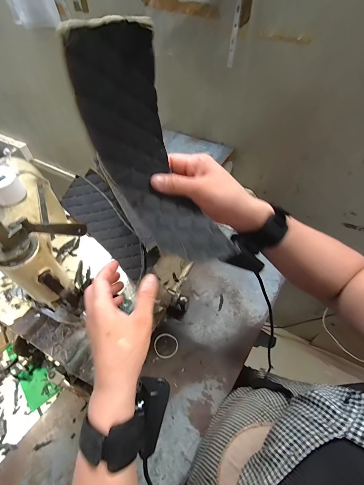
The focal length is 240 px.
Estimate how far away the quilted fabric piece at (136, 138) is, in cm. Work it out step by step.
Edge pixels: (97, 18), (190, 260)
Physical span ≈ 26.3 cm
Span in pixels = √((190 - 97)² + (260 - 18)²) = 259 px
Distance = focal length · physical span / span in pixels = 240 · 26.3 / 259 = 24.4 cm
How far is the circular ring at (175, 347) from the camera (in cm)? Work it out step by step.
Edge pixels: (165, 332), (165, 359)
Physical span ≈ 5.5 cm
Span in pixels = 359 - 332 = 27 px
Distance = focal length · physical span / span in pixels = 240 · 5.5 / 27 = 48.9 cm
